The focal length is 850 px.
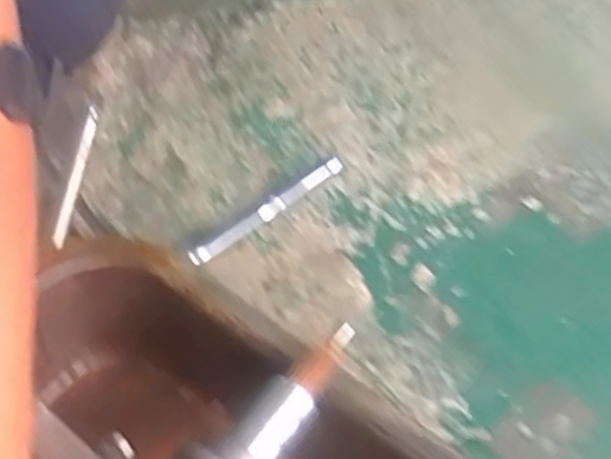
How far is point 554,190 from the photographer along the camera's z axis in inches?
28.06

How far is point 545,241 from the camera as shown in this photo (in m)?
0.681

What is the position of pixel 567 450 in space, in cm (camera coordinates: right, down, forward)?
(17.2, 14.4, 57.0)

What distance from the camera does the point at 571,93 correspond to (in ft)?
2.566

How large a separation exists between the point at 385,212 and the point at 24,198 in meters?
0.414

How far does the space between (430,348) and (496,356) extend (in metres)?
0.047

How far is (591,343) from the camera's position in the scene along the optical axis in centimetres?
62.6

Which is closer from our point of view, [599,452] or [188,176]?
[599,452]

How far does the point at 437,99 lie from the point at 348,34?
0.412ft

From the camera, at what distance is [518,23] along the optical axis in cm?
85.2

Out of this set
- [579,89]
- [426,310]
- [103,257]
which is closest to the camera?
[103,257]

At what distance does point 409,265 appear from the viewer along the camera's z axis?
0.650 meters

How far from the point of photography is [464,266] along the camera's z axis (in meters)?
0.654

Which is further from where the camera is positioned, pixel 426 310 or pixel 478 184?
pixel 478 184

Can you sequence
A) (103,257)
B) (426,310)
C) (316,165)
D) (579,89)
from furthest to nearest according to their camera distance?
(579,89) → (316,165) → (426,310) → (103,257)

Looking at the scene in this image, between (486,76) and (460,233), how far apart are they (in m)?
0.187

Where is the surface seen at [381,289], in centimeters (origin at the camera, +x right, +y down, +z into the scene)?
(5.6, 4.4, 63.2)

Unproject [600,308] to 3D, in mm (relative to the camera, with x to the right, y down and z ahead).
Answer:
(219, 59, 644)

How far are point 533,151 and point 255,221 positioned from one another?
0.837ft

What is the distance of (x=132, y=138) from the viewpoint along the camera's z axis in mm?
703

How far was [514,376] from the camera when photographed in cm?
59.9

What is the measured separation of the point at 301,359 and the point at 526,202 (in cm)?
30.6

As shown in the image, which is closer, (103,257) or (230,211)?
(103,257)
